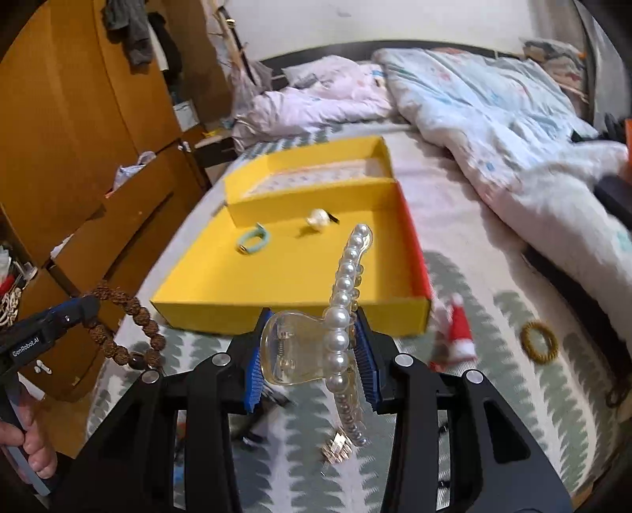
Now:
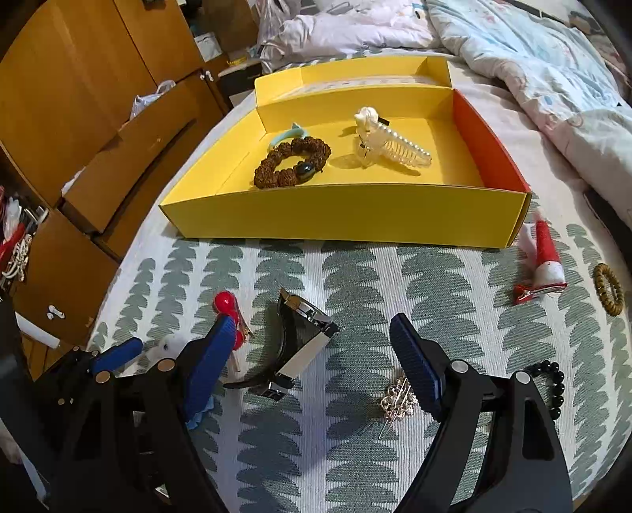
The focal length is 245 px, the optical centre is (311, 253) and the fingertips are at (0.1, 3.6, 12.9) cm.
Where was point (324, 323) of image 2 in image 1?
[280, 399]
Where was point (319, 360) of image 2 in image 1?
[279, 424]
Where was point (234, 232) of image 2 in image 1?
[212, 328]
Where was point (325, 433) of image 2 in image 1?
[287, 473]
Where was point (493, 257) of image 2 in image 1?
[410, 342]
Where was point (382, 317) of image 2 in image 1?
[323, 393]
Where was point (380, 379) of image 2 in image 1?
[323, 435]
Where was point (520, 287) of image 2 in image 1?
[433, 364]
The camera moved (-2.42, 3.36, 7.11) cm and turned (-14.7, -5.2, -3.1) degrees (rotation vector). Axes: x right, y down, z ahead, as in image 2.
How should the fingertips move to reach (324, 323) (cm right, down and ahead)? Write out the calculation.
Match in image 1: (280, 399)
Lens distortion: too large to triangulate
Estimated depth ≈ 15.0 cm
Right of the camera = (x − centre x) × depth / focal length = (324 − 311) × 15.0 / 245 = 0.8 cm
Down from the camera = (y − centre y) × depth / focal length = (323 − 253) × 15.0 / 245 = 4.3 cm
From the fingertips = (right, down, depth) − fingertips = (0.8, 4.3, 15.0) − (0.1, 3.6, 12.9) = (0.7, 0.7, 2.1) cm
Is that point where the fingertips would close? no
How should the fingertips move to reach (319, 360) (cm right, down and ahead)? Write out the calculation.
Match in image 1: (279, 424)
Lens distortion: too large to triangulate
Estimated depth ≈ 16.0 cm
Right of the camera ≈ 0.5 cm
Down from the camera ≈ 7.5 cm
From the fingertips = (right, down, depth) − fingertips = (0.5, 7.5, 16.0) − (0.1, 3.6, 12.9) = (0.4, 3.9, 3.1) cm
Is that point where the fingertips would close? no
